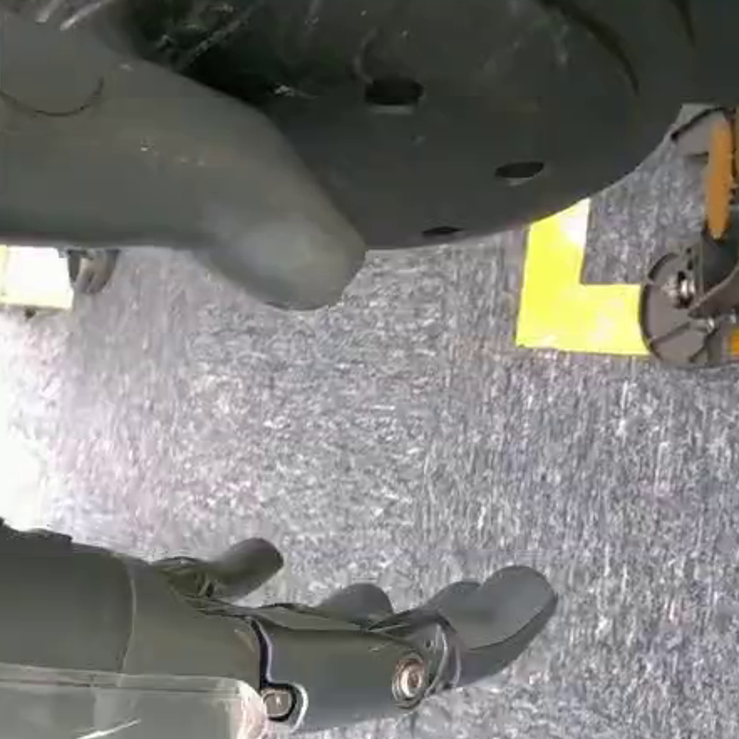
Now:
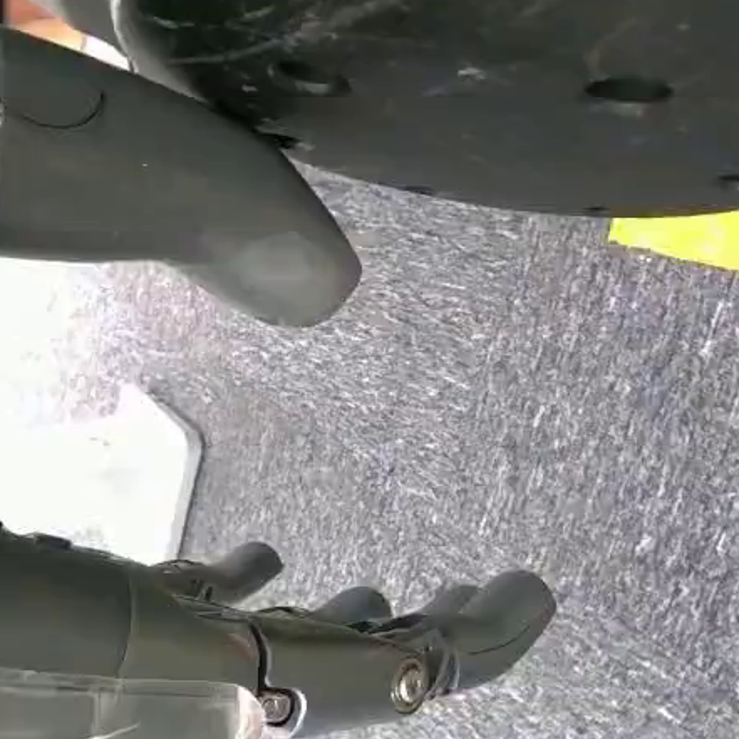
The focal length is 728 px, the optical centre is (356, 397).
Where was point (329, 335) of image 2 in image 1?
[272, 472]
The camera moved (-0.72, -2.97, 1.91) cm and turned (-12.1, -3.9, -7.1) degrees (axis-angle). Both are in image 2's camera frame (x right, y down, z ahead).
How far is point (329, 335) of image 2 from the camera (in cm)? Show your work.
Match in image 1: (272, 472)
Lens distortion: small
Without the rotation = (272, 472) rotated by (12.1, 3.9, 7.1) degrees = (323, 310)
Disparity in y = 310 - 335 = -25 px
Pixels from centre = 310 - 397 = -87 px
Depth = (focal length × move down - pixels from centre × move ahead) / disparity = (728 × (-2.97) - (-87) × 1.91) / (-25) = (-2162.16 - (-166.17)) / (-25) = -1995.99 / (-25) = 79.8 cm
